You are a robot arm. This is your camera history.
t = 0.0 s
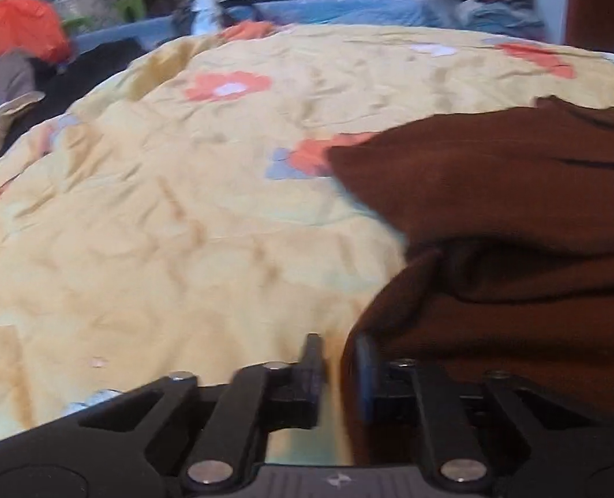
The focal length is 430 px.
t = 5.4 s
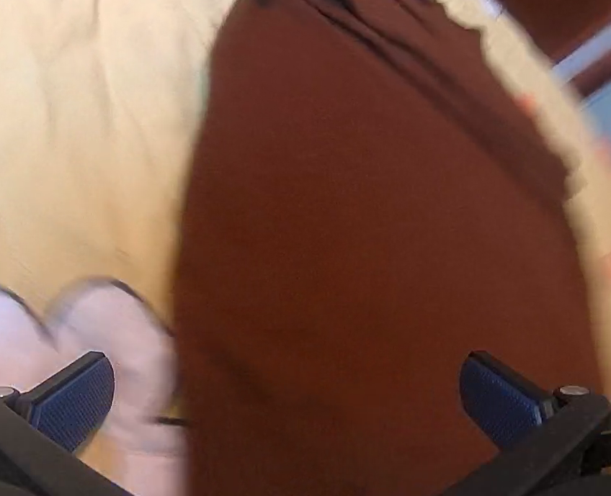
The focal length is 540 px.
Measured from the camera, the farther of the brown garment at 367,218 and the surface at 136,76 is the brown garment at 367,218.
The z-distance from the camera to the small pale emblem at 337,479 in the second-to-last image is 60 mm.
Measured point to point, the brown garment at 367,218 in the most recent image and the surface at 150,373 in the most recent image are 142 mm apart.
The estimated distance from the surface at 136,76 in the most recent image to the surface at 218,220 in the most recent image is 70 mm.
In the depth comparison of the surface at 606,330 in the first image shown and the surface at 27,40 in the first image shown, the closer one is the surface at 606,330 in the first image shown.
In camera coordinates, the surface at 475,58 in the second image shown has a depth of 493 mm.
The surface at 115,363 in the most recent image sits 155 mm from the camera.
